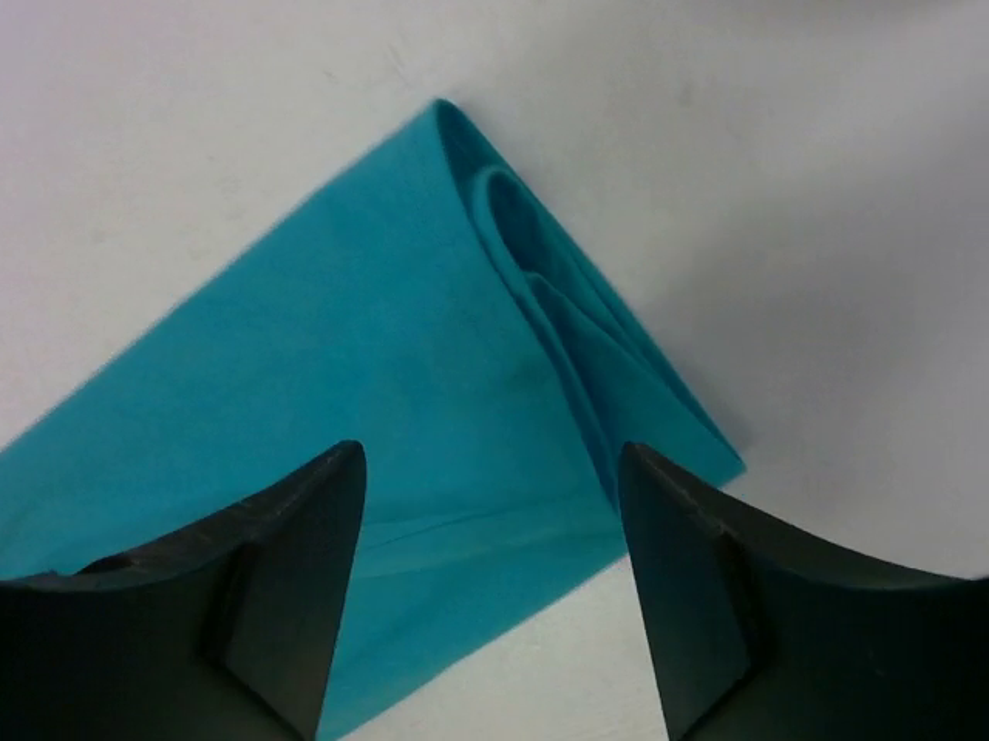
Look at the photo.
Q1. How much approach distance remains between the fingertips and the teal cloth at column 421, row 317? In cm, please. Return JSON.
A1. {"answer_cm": 8.4}

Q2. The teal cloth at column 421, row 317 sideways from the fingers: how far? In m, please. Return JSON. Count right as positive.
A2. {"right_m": -0.024}

